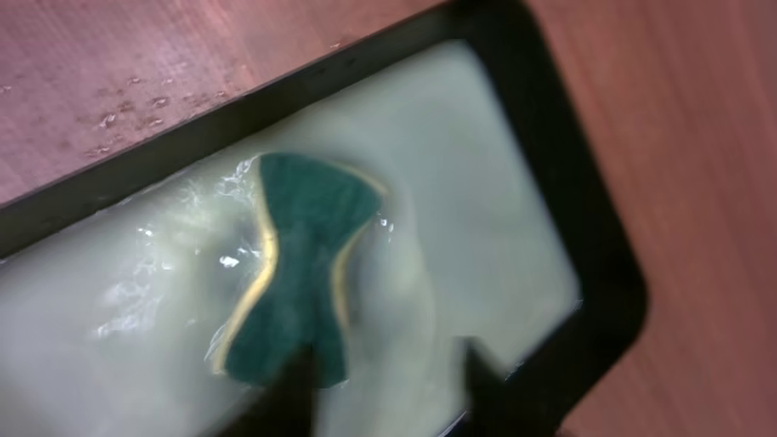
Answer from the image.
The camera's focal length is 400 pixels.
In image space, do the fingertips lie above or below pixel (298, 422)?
Above.
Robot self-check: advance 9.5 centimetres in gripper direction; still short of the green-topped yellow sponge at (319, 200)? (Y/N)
N.
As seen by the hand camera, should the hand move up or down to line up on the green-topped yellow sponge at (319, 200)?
up
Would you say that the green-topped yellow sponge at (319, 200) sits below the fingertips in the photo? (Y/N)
N.
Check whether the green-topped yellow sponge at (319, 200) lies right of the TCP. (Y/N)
N.
